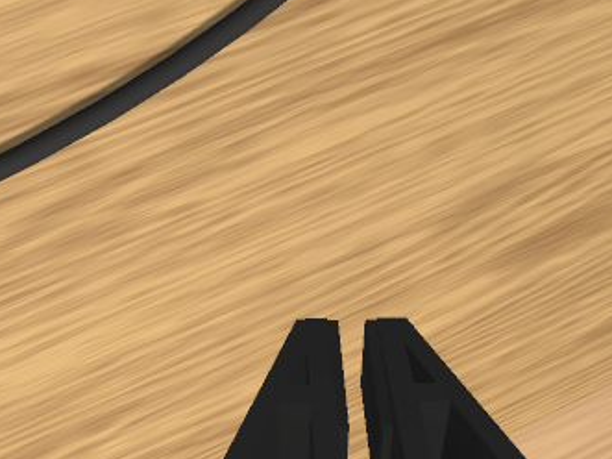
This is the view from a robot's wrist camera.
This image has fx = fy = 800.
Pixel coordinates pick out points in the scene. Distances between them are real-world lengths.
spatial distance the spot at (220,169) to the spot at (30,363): 82 millimeters
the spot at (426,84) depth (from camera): 231 millimeters
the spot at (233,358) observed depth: 266 millimeters
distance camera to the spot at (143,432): 269 millimeters
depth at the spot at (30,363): 233 millimeters
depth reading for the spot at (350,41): 213 millimeters
